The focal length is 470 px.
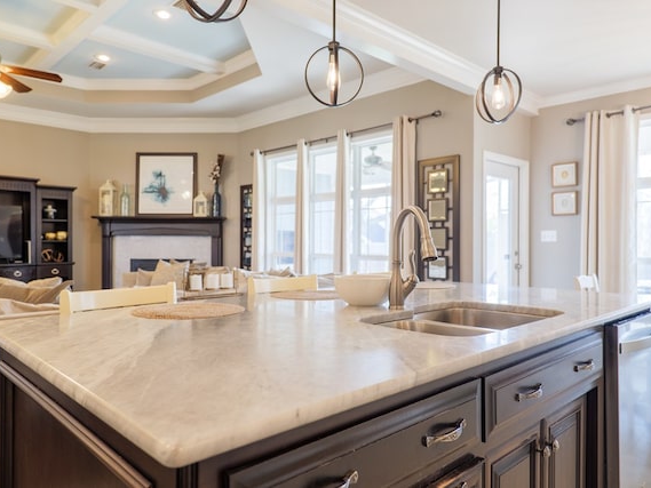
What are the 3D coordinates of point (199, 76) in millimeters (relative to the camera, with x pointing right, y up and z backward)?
(-1576, 2104, -5897)

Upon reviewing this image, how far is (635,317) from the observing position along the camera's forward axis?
2025 mm

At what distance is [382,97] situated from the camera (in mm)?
5141

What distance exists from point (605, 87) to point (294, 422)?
17.3 feet

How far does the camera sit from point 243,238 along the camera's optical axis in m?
6.88

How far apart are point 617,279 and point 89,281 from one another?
6.70m

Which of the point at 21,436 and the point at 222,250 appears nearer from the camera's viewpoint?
the point at 21,436

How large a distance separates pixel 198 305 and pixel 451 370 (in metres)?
1.08

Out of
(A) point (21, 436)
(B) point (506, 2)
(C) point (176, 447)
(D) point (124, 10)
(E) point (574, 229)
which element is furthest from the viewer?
(E) point (574, 229)

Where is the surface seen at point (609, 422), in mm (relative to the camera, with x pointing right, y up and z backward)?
(1055, -664, -1784)

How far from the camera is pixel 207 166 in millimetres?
7066

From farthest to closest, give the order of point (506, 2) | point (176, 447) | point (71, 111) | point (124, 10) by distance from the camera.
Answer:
point (71, 111) → point (124, 10) → point (506, 2) → point (176, 447)

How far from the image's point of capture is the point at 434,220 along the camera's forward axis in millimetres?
4767

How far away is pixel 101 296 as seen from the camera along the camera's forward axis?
179 centimetres

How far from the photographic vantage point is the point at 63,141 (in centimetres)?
671

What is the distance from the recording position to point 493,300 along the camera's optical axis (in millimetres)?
2102

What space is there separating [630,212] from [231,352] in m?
4.71

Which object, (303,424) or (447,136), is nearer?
(303,424)

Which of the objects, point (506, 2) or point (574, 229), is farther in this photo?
point (574, 229)

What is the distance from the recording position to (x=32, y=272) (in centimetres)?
606

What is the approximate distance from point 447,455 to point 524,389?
0.38m

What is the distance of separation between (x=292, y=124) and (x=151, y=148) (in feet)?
7.72

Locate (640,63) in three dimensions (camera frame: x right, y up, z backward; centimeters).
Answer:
(276, 158, -420)
